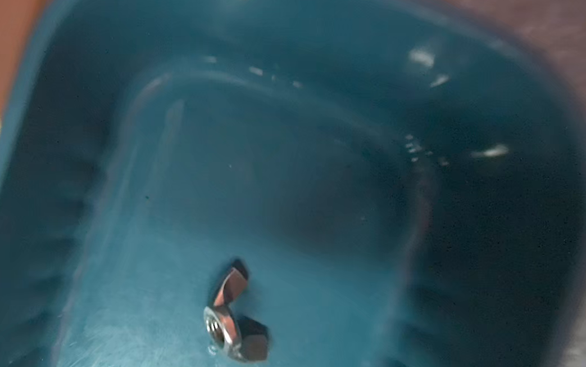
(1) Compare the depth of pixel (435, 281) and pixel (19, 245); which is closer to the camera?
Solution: pixel (19, 245)
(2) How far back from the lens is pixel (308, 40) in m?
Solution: 0.142
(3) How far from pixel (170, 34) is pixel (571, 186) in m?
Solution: 0.133
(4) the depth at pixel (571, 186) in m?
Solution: 0.123
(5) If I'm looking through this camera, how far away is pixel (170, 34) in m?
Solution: 0.143
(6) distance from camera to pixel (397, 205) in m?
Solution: 0.186
